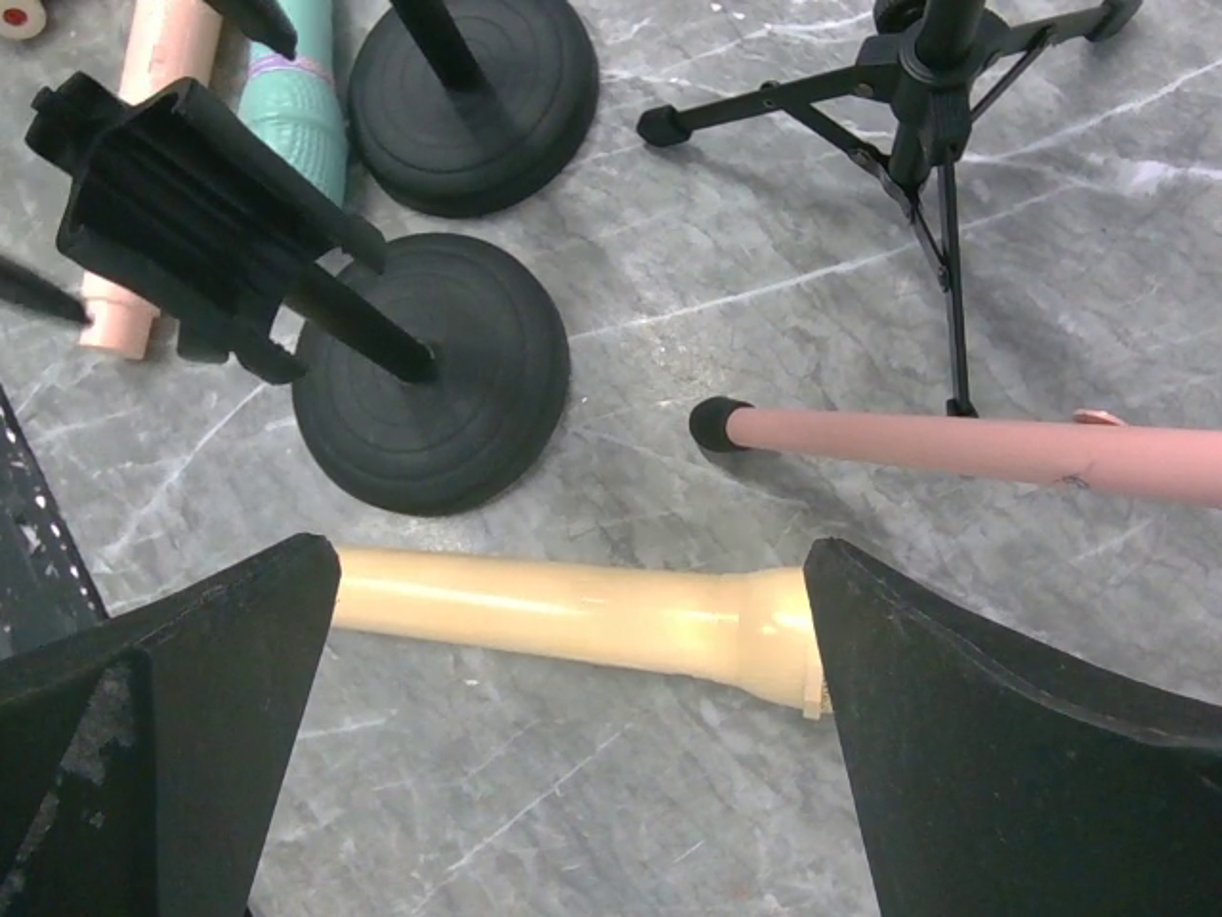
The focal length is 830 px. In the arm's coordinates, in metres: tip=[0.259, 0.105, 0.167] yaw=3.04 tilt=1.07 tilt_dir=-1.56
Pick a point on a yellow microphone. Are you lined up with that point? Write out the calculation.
Yellow microphone: pixel (573, 612)
Spot straight below the gripper: (666, 584)
Offset right in the picture ≈ -0.031 m
Offset up in the picture ≈ -0.009 m
Picture right, in the arm's axes = (cos(yaw), sin(yaw)) = (cos(3.04), sin(3.04)) = (-0.995, 0.101)
Picture up, in the arm's axes = (-sin(yaw), cos(yaw)) = (-0.101, -0.995)
Move = offset right × picture right + offset up × picture up = -0.031 × (-0.995, 0.101) + (-0.009) × (-0.101, -0.995) = (0.032, 0.006) m
New position = tip + move = (0.259, 0.105) + (0.032, 0.006) = (0.291, 0.111) m
Distance to move = √(0.032² + 0.006²) = 0.033 m
Lined up (within 0.02 m)? 0.033 ≥ 0.02, so no
